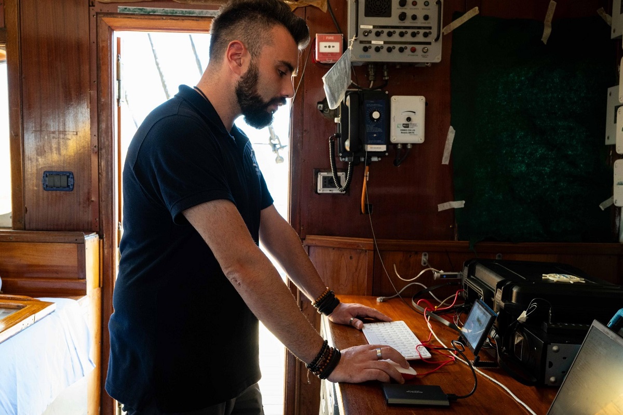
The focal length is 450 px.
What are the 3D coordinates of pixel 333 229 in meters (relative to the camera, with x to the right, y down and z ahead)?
(0.12, 0.12, 2.42)

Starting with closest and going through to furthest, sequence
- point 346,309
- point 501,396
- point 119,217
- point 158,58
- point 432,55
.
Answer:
point 501,396 → point 346,309 → point 432,55 → point 119,217 → point 158,58

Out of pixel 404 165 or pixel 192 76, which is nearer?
pixel 404 165

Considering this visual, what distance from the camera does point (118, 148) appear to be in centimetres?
250

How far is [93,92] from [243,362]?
1.78 metres

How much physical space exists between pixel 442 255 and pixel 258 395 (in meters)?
1.25

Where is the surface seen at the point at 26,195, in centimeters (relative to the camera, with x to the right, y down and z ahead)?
(-152, -7, 241)

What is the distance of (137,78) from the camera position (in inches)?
180

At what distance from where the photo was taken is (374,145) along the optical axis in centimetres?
222

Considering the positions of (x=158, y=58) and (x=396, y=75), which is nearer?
(x=396, y=75)

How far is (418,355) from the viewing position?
1.40 m

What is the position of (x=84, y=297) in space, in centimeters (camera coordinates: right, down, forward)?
(-116, 46, 232)

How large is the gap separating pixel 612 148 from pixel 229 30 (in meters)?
2.05

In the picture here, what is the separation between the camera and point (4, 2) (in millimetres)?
2324

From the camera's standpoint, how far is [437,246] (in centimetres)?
232

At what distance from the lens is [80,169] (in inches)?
95.3

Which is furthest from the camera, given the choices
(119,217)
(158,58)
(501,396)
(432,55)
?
(158,58)

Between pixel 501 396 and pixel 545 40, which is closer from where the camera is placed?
pixel 501 396

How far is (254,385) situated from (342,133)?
126cm

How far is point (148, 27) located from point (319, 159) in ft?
3.73

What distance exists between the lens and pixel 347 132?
2240 millimetres

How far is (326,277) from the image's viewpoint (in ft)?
7.73

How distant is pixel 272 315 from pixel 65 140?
1.87 metres
